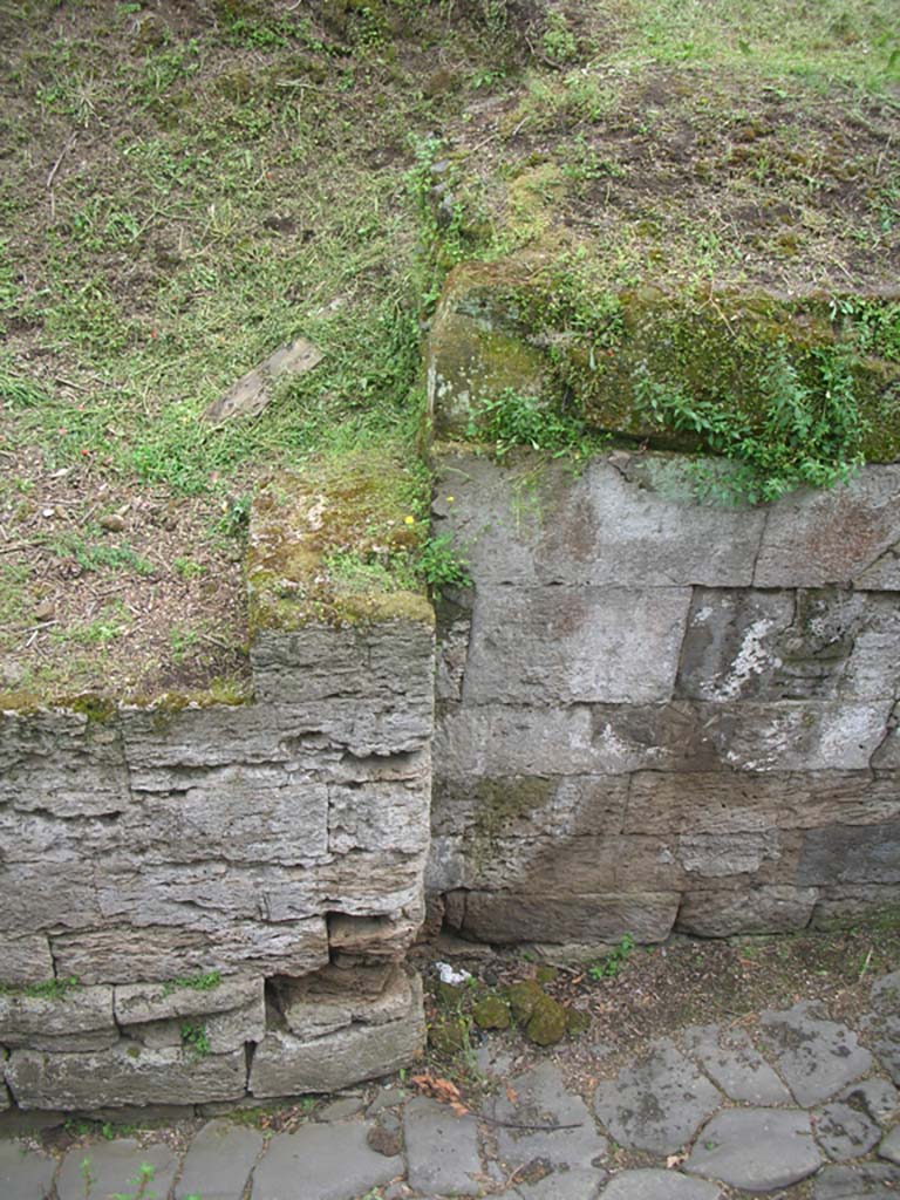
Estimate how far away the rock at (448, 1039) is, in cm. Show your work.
Opposite edges: (427, 1036), (469, 1036)
Actual span ≈ 15.8 cm
Apparent span = 469 - 427 = 42 px
Focal length ≈ 1210 px
Depth = focal length * actual span / apparent span = 1210 * 15.8 / 42 = 455.2 cm
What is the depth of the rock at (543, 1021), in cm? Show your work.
Opposite edges: (545, 995), (545, 1047)
Actual span ≈ 19.8 cm
Apparent span = 1047 - 995 = 52 px
Depth = focal length * actual span / apparent span = 1210 * 19.8 / 52 = 460.7 cm
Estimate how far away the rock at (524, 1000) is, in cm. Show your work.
Opposite edges: (540, 985), (514, 1018)
Actual span ≈ 16.4 cm
Apparent span = sqrt((540 - 514)^2 + (1018 - 985)^2) = 42 px
Depth = focal length * actual span / apparent span = 1210 * 16.4 / 42 = 472.5 cm
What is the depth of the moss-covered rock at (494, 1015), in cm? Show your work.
Opposite edges: (472, 1012), (511, 1012)
Actual span ≈ 15.1 cm
Apparent span = 511 - 472 = 39 px
Depth = focal length * actual span / apparent span = 1210 * 15.1 / 39 = 468.5 cm
